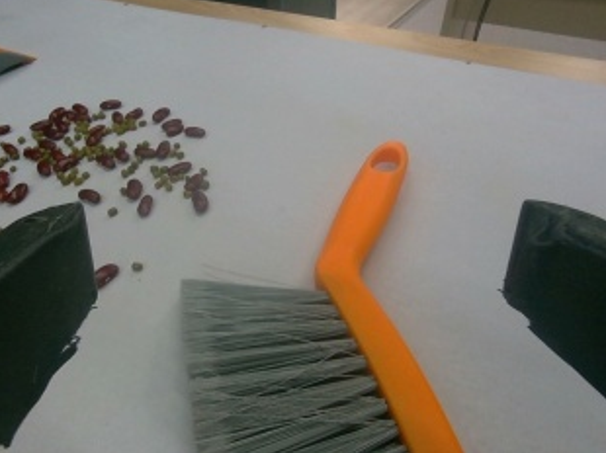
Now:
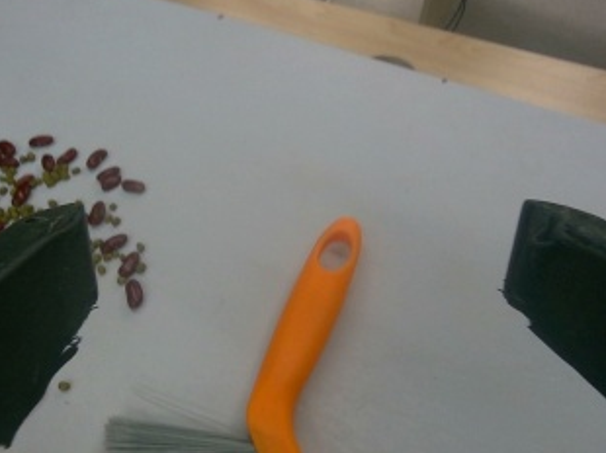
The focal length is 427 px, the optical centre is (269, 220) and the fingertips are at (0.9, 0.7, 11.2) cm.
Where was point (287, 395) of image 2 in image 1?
[355, 255]
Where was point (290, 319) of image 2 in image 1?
[350, 204]
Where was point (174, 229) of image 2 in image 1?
[234, 159]
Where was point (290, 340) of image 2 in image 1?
[352, 218]
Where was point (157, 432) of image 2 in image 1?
[230, 289]
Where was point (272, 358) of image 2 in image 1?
[337, 232]
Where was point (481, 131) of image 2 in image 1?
[508, 94]
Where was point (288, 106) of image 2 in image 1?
[328, 79]
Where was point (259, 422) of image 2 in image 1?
[330, 273]
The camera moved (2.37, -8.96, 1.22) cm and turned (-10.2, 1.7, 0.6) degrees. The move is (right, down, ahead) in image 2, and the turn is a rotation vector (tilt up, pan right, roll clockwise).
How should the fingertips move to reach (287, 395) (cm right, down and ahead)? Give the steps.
Match in image 1: (355, 255)
Lens distortion: small
With the camera's turn undone = (355, 255) rotated by (10.2, -1.7, -0.6) degrees = (342, 178)
Parallax in y = 178 - 395 = -217 px
Pixels from centre = 178 - 220 = -42 px
Depth = (focal length × move down - pixels from centre × move ahead) / parallax = (427 × (-8.96) - (-42) × 1.22) / (-217) = (-3825.92 - (-51.24)) / (-217) = -3774.68 / (-217) = 17.4 cm
Right of the camera = (x - centre x) × depth / focal length = (287 - 269) × 17.4 / 427 = 0.7 cm
Down from the camera = (y - centre y) × depth / focal length = (395 - 220) × 17.4 / 427 = 7.1 cm
Offset = (right, down, depth) - fingertips = (0.7, 7.1, 17.4) - (0.9, 0.7, 11.2) = (-0.2, 6.4, 6.2) cm
Between the fingers? no
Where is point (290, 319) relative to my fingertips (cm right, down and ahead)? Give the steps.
Match in image 1: (350, 204)
Lens distortion: small
With the camera's turn undone = (350, 204) rotated by (10.2, -1.7, -0.6) degrees = (338, 126)
Parallax in y = 126 - 319 = -193 px
Pixels from centre = 126 - 220 = -94 px
Depth = (focal length × move down - pixels from centre × move ahead) / parallax = (427 × (-8.96) - (-94) × 1.22) / (-193) = (-3825.92 - (-114.68)) / (-193) = -3711.24 / (-193) = 19.2 cm
Right of the camera = (x - centre x) × depth / focal length = (290 - 269) × 19.2 / 427 = 0.9 cm
Down from the camera = (y - centre y) × depth / focal length = (319 - 220) × 19.2 / 427 = 4.5 cm
Offset = (right, down, depth) - fingertips = (0.9, 4.5, 19.2) - (0.9, 0.7, 11.2) = (0.0, 3.8, 8.0) cm
Between the fingers? no
